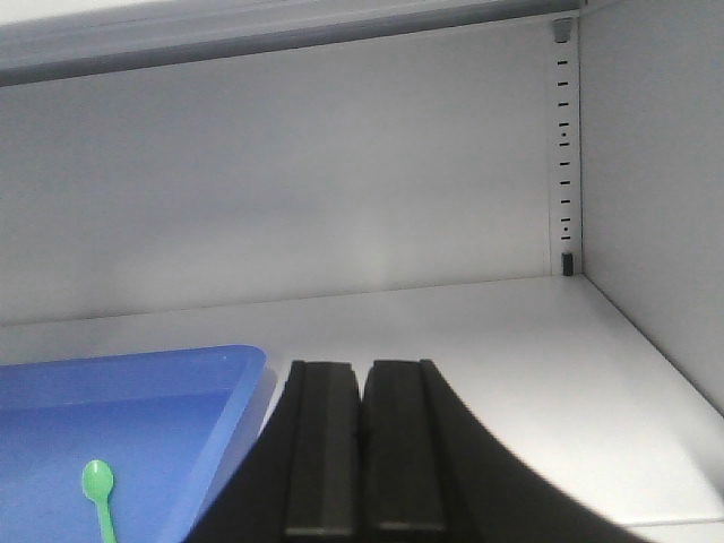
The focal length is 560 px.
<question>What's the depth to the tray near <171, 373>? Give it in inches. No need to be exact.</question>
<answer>18 inches</answer>
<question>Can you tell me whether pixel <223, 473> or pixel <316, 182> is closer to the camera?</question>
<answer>Pixel <223, 473></answer>
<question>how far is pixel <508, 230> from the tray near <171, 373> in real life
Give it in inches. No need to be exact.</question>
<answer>14 inches</answer>
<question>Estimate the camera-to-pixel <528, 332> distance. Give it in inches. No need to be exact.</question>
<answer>19 inches</answer>
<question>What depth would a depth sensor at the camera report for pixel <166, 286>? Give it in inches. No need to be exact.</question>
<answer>26 inches</answer>
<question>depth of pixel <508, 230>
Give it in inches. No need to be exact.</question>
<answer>24 inches</answer>
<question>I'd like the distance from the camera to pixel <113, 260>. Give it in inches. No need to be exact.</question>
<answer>25 inches</answer>
